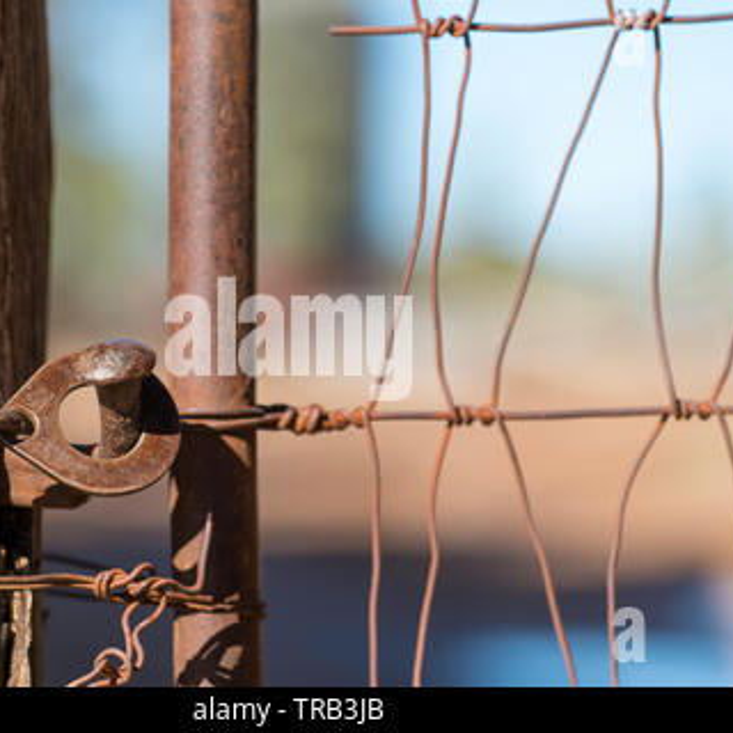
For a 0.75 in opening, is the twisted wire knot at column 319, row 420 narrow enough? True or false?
true
